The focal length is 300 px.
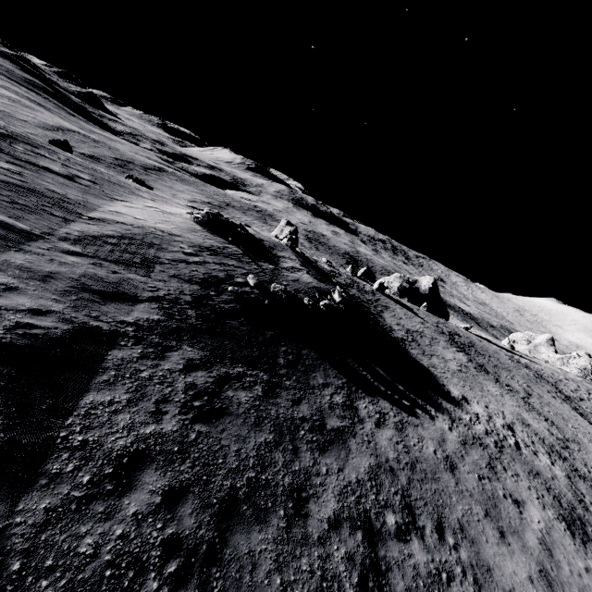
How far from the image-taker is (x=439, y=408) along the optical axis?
56.7 ft

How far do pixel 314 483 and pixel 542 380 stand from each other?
45719 mm

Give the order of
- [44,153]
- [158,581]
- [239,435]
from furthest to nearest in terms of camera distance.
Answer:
[44,153] → [239,435] → [158,581]

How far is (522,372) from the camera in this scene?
3834cm

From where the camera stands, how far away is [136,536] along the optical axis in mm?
4895

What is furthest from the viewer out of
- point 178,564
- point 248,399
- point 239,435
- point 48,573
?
point 248,399

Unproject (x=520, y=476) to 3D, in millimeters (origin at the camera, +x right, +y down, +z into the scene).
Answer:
(10959, 8835, 14461)

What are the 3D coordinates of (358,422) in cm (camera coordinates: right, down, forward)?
(256, 518, 1214)

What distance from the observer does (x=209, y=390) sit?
8.95 metres

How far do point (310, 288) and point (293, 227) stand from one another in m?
43.0

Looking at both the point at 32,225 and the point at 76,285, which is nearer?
the point at 76,285

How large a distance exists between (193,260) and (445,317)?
50.9 meters

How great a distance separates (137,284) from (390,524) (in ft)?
39.3

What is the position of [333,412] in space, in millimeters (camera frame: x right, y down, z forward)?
(1498, 4642, 11836)

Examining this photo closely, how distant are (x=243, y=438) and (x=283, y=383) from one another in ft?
12.6

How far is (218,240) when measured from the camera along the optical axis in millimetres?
20500

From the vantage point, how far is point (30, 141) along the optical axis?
67.7 feet

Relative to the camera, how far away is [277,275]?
20.0 m

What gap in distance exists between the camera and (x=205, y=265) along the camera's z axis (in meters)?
16.2

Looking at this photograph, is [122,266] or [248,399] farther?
[122,266]

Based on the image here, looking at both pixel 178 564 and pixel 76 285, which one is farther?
pixel 76 285

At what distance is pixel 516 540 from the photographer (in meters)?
10.3

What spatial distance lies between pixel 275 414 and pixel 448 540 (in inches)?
251
